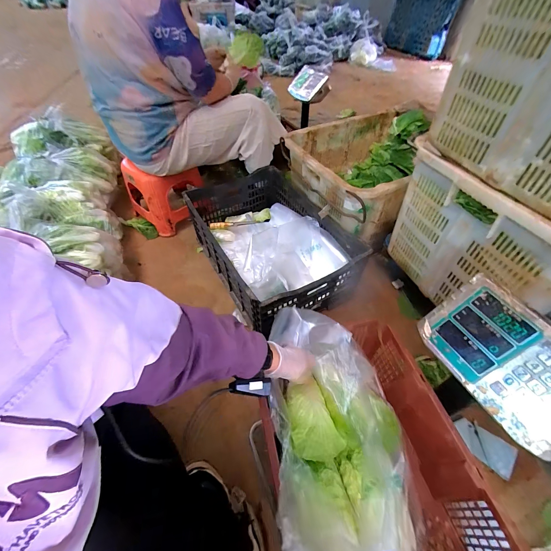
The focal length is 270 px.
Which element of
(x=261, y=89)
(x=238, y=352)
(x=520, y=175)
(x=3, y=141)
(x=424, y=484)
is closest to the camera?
(x=238, y=352)

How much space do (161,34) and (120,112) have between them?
25.0 centimetres

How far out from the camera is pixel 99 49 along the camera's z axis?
2.357 ft

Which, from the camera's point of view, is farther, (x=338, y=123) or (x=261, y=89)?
(x=261, y=89)

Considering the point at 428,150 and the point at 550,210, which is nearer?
the point at 550,210

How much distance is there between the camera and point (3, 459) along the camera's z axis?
138 millimetres

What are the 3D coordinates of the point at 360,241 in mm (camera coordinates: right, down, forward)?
(260, -105, 812)

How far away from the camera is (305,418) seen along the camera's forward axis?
499 millimetres

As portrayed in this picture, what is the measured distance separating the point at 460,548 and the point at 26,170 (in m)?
1.694

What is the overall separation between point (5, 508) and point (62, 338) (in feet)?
0.338

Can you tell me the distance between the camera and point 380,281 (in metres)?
1.043

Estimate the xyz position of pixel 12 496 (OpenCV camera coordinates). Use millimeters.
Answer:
(-155, 130, 156)

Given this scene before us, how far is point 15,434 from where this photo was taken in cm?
13.9

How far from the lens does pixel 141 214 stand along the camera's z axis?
1135mm

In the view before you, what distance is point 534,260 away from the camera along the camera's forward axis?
0.474 meters

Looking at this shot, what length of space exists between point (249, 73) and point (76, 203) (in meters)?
1.038

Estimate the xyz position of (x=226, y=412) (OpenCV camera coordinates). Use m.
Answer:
(-0.131, 0.368, 0.710)

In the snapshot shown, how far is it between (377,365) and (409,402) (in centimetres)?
11.2

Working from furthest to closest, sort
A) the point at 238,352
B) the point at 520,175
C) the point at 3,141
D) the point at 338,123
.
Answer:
the point at 3,141
the point at 338,123
the point at 520,175
the point at 238,352

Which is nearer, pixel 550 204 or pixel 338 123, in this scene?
pixel 550 204

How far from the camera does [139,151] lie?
0.897 meters

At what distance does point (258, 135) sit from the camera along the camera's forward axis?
99.1 centimetres

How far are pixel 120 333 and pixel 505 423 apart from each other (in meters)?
0.538
